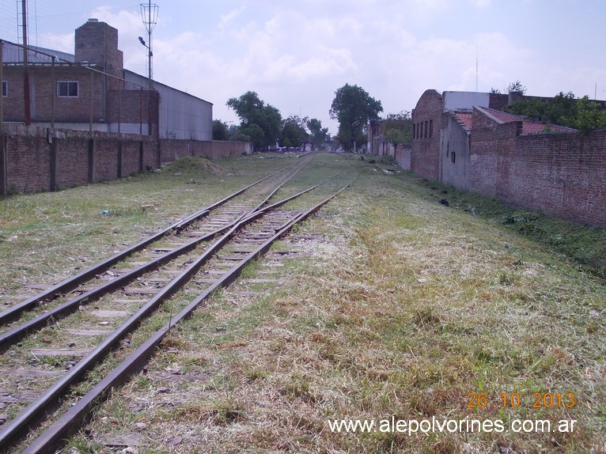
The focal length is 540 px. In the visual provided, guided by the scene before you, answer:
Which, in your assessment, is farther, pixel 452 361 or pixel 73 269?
pixel 73 269

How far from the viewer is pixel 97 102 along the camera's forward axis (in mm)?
37094

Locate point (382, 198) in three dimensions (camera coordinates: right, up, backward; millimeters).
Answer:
(2962, 1046, -20125)

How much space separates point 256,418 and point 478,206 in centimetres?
1882

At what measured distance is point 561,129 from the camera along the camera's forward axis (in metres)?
22.0

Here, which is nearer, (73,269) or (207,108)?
(73,269)

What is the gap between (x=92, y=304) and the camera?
6.79 m

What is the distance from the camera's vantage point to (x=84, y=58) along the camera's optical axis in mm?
38938

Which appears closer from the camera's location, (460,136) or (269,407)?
(269,407)

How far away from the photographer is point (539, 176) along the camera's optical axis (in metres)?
17.6

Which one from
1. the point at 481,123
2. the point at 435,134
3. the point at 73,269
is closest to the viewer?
the point at 73,269

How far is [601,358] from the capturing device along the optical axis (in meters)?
5.05

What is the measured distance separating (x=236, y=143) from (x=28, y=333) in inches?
2247

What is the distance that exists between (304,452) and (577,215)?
13.7 meters

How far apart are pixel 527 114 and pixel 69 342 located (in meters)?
26.3

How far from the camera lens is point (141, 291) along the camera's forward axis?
24.4ft

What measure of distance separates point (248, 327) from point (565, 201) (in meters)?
12.9

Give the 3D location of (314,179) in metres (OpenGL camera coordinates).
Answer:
(0.64, 2.67, -30.14)

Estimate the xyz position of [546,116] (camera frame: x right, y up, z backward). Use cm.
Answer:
(1180, 535, -2620)

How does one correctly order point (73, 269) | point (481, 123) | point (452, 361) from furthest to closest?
1. point (481, 123)
2. point (73, 269)
3. point (452, 361)

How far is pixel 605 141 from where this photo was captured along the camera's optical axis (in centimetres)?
1387

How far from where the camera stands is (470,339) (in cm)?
556

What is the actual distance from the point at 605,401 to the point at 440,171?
92.0ft
